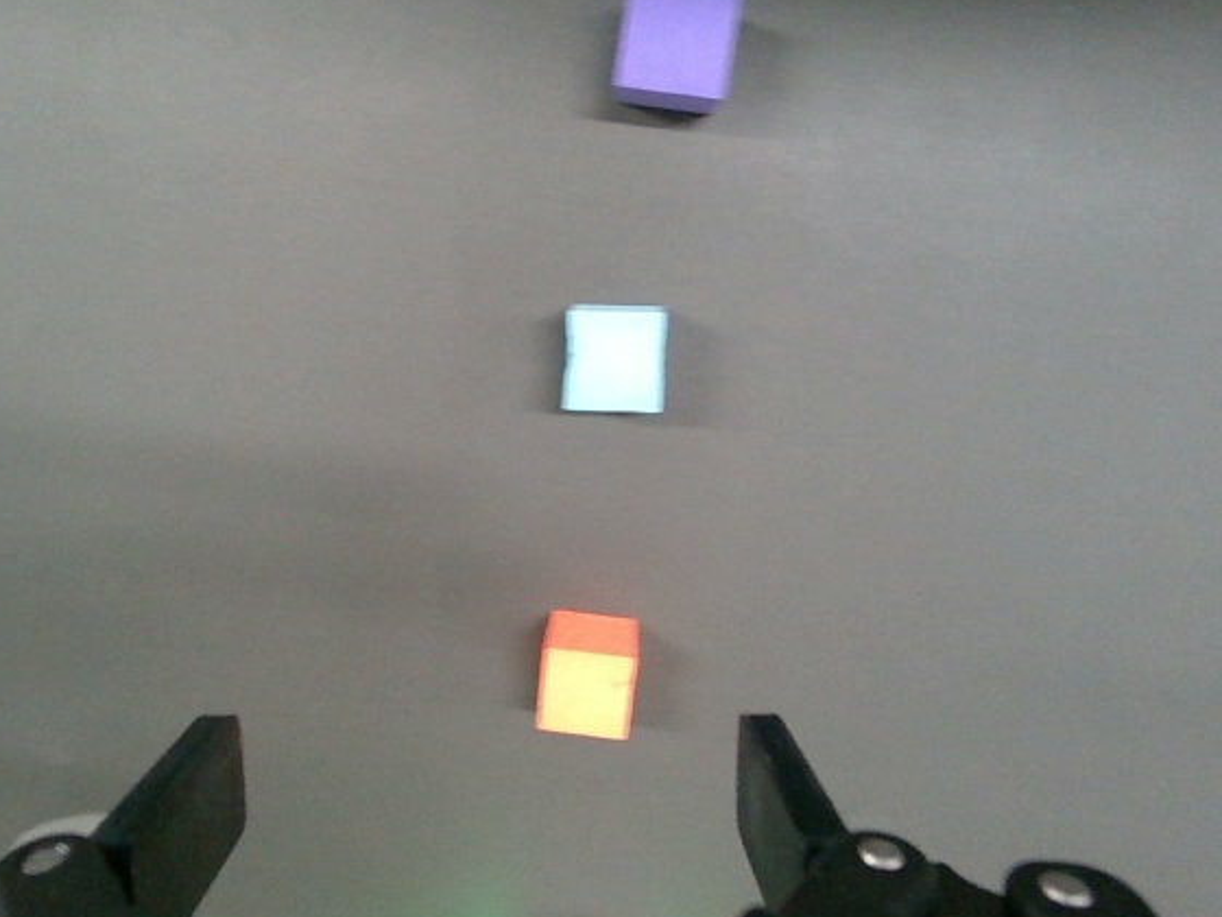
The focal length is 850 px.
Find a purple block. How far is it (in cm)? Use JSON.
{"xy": [681, 27], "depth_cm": 47.1}
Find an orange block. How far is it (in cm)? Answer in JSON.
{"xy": [590, 671], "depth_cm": 56.4}
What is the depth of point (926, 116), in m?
0.521
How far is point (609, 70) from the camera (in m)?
0.536
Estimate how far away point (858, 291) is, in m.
0.548
